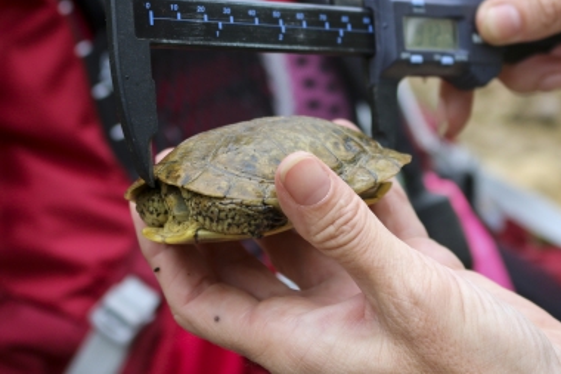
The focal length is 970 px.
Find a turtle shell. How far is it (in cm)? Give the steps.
Pixel: (262, 155)
Edge pixels: (129, 188), (406, 155)
Size in the image = sqrt((406 - 129)^2 + (188 - 155)^2) = 279 px
True size: about 9.1 cm
Distance from the camera = focal length * true size / size in the image = 970 * 9.1 / 279 = 31.6 cm
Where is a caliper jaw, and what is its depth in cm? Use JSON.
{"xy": [130, 61], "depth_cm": 29.6}
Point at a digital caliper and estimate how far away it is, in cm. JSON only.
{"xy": [300, 30], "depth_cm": 33.1}
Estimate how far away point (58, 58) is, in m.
0.430
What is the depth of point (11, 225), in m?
0.413
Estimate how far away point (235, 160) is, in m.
0.311
